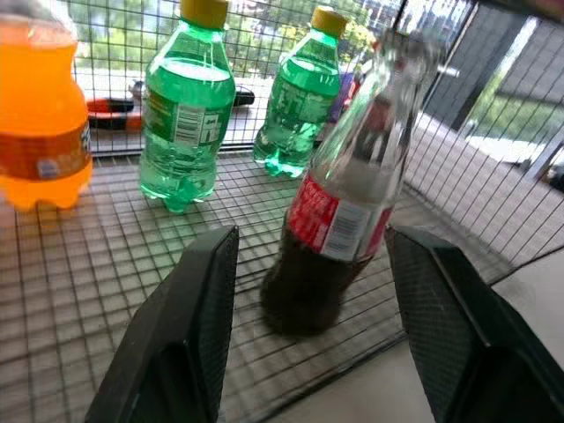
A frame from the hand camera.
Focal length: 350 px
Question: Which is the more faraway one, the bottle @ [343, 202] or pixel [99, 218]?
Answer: Pixel [99, 218] is farther.

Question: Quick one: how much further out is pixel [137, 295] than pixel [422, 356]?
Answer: It's 5.6 inches deeper.

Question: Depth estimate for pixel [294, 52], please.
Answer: 12.5 inches from the camera.

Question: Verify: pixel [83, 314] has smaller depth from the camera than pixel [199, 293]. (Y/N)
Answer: N

